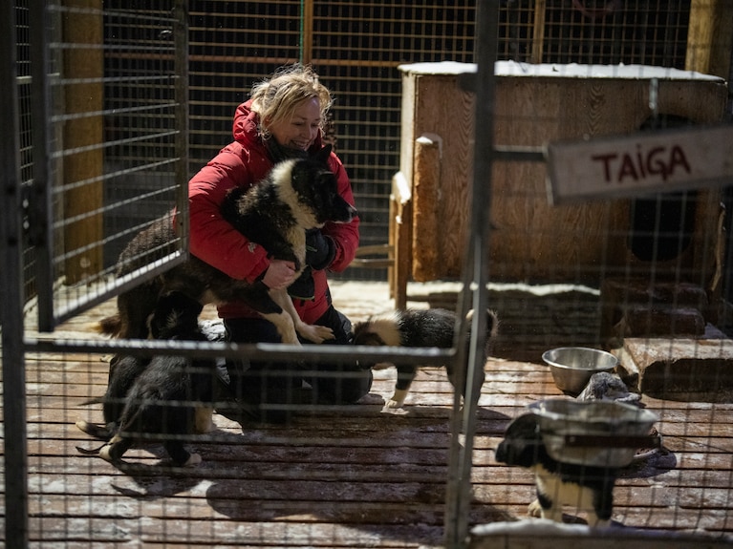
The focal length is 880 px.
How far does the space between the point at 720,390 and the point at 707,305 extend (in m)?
1.05

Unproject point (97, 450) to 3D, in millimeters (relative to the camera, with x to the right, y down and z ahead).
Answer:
(-1312, 856, 4264)

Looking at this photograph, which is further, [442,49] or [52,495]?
[442,49]

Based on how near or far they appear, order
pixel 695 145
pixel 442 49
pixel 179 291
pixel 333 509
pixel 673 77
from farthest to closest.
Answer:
pixel 442 49 → pixel 673 77 → pixel 179 291 → pixel 333 509 → pixel 695 145

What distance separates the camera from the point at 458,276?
6.34 metres

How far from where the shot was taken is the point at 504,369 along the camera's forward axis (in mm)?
5681

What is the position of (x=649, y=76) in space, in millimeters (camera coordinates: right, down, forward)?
(1876, -1312, 5816)

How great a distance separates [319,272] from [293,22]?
15.2ft

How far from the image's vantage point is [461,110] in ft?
19.7

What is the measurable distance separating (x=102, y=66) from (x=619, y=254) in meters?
4.34

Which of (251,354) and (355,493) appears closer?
(251,354)

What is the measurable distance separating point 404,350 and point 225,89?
4.85 meters

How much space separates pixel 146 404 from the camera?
155 inches

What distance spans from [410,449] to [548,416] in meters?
1.43

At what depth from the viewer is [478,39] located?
8.73 ft

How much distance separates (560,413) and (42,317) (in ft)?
6.04

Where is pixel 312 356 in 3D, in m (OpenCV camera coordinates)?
(-0.17, 0.26, 2.78)

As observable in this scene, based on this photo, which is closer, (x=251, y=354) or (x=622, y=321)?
(x=251, y=354)

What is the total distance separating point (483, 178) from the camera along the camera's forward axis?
2.67 m

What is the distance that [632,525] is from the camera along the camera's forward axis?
12.1 feet

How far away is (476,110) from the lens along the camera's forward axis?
2.63 meters

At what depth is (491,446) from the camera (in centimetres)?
446

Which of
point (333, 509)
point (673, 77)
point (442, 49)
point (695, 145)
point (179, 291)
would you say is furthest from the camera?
point (442, 49)
